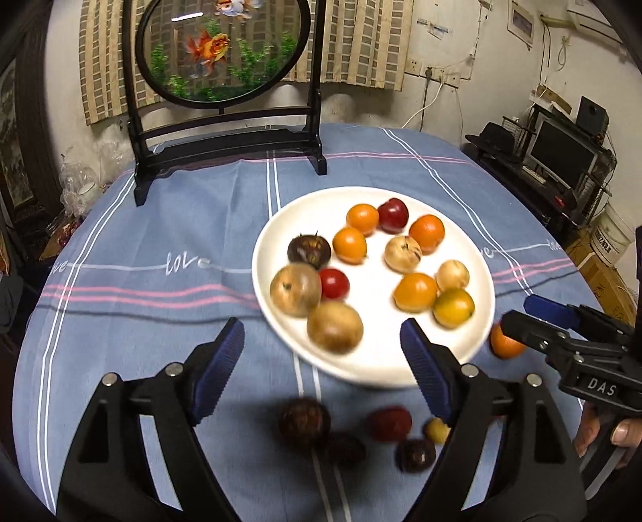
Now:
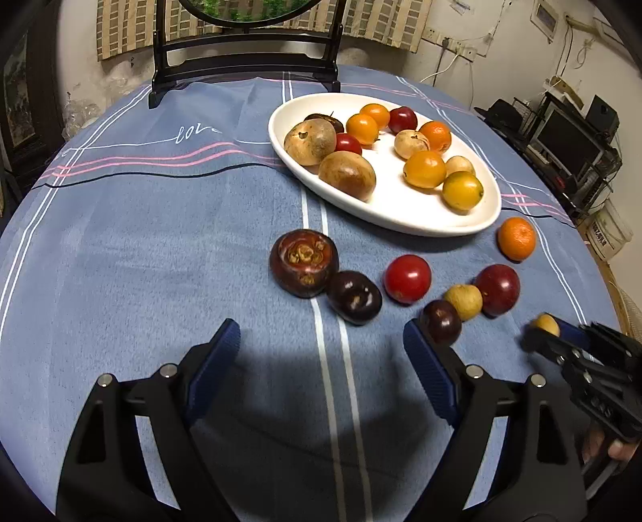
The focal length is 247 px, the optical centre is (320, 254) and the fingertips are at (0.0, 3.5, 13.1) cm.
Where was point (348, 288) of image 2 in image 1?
[336, 450]
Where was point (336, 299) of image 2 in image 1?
[328, 456]
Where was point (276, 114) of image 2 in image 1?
[259, 248]
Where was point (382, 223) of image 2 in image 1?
[368, 385]
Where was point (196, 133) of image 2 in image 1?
[184, 266]
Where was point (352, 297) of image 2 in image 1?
[343, 453]
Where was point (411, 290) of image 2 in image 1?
[393, 437]
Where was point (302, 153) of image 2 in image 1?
[288, 307]
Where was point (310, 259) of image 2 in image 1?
[305, 425]
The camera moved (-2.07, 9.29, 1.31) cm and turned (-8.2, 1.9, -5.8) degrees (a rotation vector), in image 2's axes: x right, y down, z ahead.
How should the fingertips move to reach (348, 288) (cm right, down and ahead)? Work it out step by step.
In image 1: (336, 450)
Lens distortion: too large to triangulate
Depth ≈ 12.9 cm
Right of the camera = (x - centre x) * depth / focal length = (348 - 320) * 12.9 / 247 = 1.5 cm
Down from the camera = (y - centre y) * depth / focal length = (288 - 254) * 12.9 / 247 = 1.8 cm
From the fingertips = (right, down, depth) - fingertips = (1.5, 1.8, 12.9) - (0.0, 3.5, 13.1) = (1.5, -1.7, -0.2) cm
If I closed now, would that point be between the fingertips? maybe
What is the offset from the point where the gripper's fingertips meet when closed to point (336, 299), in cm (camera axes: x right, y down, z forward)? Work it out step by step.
In image 1: (328, 456)
Lens distortion: too large to triangulate
Depth ≈ 12.9 cm
Right of the camera = (x - centre x) * depth / focal length = (336 - 320) * 12.9 / 247 = 0.8 cm
Down from the camera = (y - centre y) * depth / focal length = (299 - 254) * 12.9 / 247 = 2.4 cm
From the fingertips = (right, down, depth) - fingertips = (0.8, 2.4, 12.9) - (0.0, 3.5, 13.1) = (0.8, -1.1, -0.2) cm
If I closed now, would that point be between the fingertips? maybe
